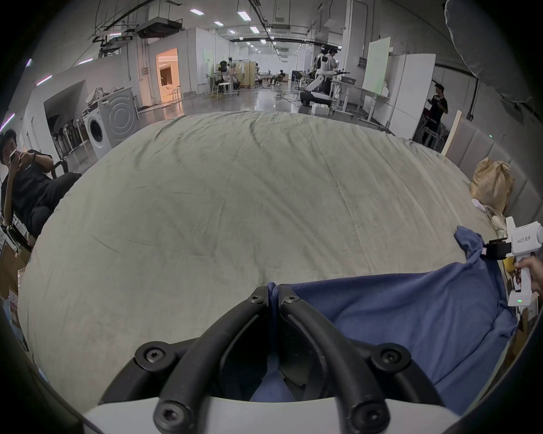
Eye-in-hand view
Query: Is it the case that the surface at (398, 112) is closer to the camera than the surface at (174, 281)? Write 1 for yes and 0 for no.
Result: 0
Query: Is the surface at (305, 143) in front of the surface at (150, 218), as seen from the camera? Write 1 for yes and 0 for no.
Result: 0
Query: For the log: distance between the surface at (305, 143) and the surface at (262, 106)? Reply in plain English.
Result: Around 3.415 m, point to point.
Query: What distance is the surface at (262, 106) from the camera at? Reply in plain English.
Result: Depth: 3.057 m.
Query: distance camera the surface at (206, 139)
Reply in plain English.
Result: I'd say 0.438 m.
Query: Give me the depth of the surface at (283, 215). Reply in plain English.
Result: The surface at (283, 215) sits about 0.245 m away.
